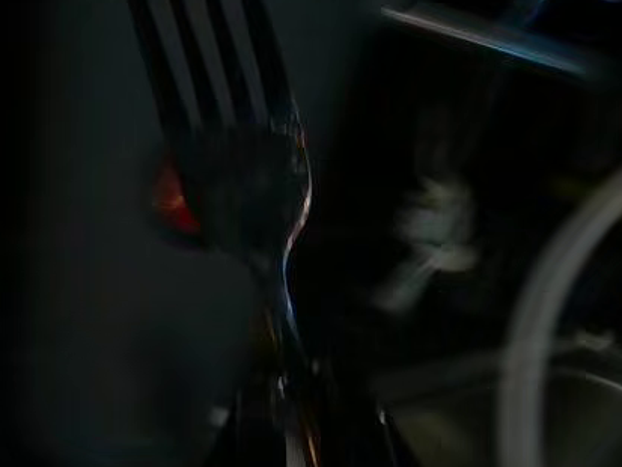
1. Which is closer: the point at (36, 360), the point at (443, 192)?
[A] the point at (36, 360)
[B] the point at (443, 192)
[A]
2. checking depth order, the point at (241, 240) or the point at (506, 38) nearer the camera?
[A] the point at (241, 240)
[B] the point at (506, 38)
[A]
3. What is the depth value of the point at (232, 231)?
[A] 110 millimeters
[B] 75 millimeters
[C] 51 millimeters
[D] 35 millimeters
[A]
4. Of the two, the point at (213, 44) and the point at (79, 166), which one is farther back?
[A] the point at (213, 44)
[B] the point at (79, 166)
[B]
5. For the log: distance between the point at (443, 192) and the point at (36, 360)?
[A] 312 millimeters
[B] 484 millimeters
[A]
